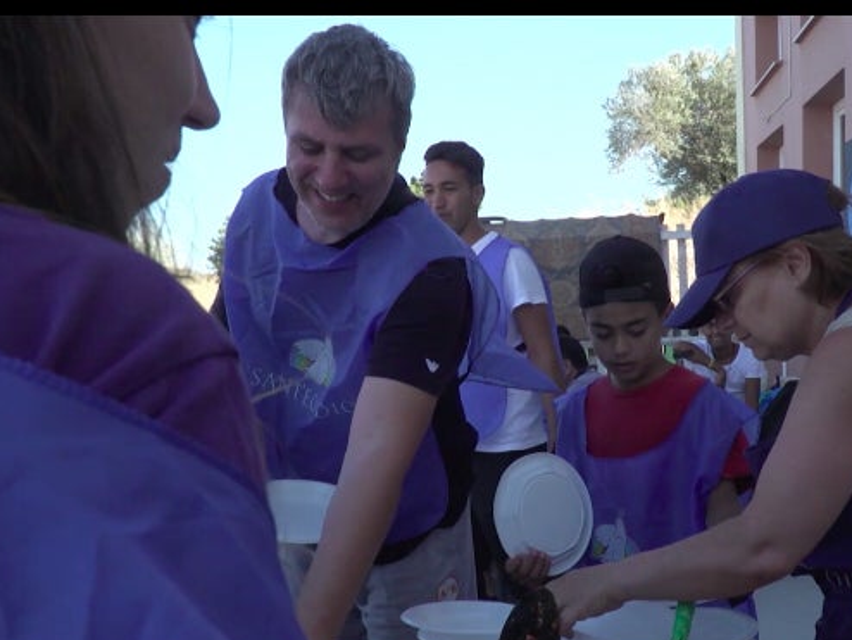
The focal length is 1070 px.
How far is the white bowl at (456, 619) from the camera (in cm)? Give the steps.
Edges: (400, 617), (507, 617)
Real span ≈ 15.3 cm
Span in pixels = 507 - 400 = 107 px
Distance = focal length · real span / span in pixels = 1070 · 15.3 / 107 = 153.0 cm
